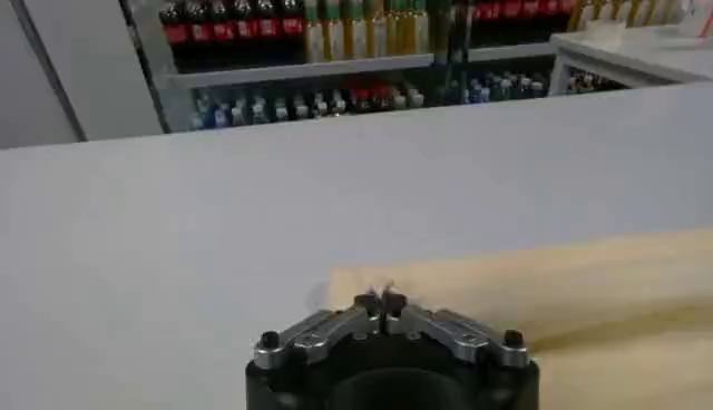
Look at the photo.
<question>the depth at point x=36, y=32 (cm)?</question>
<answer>About 157.8 cm.</answer>
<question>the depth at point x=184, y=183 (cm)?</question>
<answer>About 42.1 cm.</answer>
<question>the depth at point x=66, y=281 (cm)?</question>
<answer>About 29.1 cm.</answer>
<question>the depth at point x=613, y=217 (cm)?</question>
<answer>About 33.3 cm.</answer>
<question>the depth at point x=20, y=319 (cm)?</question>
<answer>About 26.0 cm.</answer>
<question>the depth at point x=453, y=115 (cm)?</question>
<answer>About 56.5 cm.</answer>
